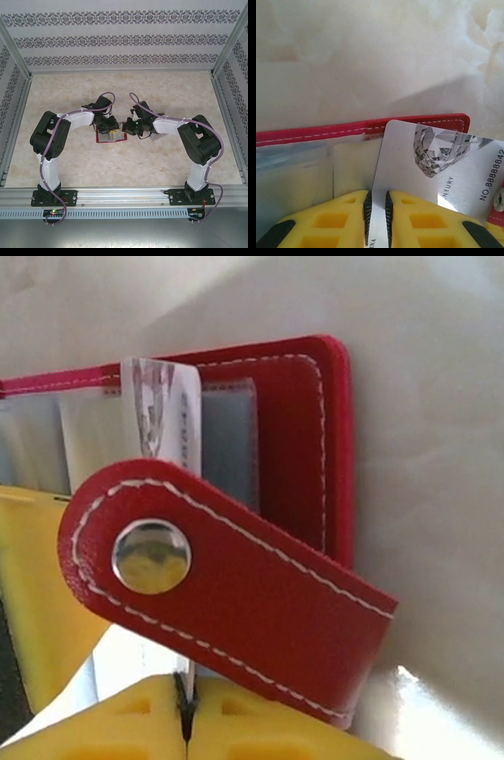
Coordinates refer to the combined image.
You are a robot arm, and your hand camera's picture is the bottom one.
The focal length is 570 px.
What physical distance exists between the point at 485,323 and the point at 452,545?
0.032m

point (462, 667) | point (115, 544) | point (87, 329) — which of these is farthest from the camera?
point (87, 329)

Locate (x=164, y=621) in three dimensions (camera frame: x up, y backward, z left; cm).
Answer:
(-1.5, -7.5, 1.1)

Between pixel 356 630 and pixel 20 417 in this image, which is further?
pixel 20 417

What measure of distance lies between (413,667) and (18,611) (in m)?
0.065

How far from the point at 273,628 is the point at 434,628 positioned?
1.20 inches

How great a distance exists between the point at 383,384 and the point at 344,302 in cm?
1.4

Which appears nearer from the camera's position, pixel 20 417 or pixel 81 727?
pixel 81 727

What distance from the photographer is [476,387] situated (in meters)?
0.082

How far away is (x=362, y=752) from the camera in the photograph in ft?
0.227

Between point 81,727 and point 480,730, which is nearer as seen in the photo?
point 81,727

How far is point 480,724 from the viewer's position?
0.095m

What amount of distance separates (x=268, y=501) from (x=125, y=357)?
1.85 inches

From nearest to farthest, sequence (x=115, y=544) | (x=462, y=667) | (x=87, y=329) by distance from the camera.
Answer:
(x=115, y=544) < (x=462, y=667) < (x=87, y=329)

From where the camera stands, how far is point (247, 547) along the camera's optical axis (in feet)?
0.247

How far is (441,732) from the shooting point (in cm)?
9.9

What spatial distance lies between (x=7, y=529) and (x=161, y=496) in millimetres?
29

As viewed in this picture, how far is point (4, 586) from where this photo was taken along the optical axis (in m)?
0.084

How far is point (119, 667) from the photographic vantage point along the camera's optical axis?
0.138 meters

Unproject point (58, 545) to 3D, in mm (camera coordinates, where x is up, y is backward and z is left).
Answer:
(-5, -71, 25)

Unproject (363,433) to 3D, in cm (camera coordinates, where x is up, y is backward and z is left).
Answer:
(1.2, -9.4, -1.8)

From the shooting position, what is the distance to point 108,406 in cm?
11.5

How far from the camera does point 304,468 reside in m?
0.095
